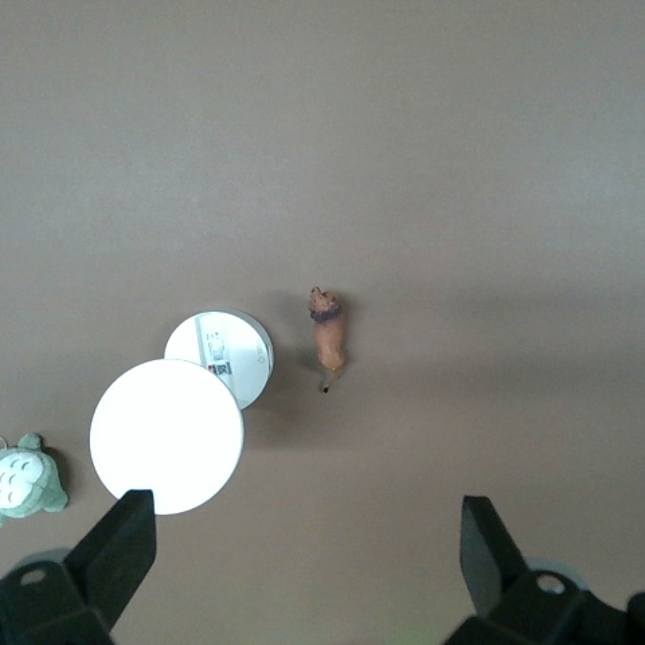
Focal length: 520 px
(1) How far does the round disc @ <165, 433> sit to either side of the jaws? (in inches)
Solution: It comes to 4.9 in to the left.
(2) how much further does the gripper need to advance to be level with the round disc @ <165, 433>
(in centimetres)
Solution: The round disc @ <165, 433>: 23.3 cm.
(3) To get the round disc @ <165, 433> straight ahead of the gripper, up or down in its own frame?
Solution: Go down.
